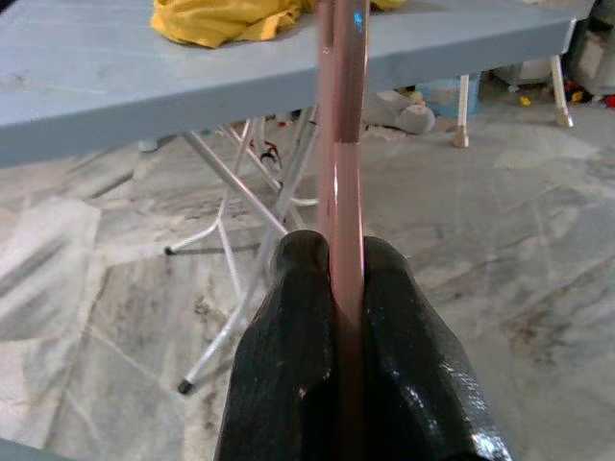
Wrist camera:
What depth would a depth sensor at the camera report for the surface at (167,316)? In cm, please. 110.5 cm
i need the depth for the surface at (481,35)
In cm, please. 46.6 cm
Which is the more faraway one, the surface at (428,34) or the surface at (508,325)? The surface at (508,325)
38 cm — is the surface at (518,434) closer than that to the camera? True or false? False
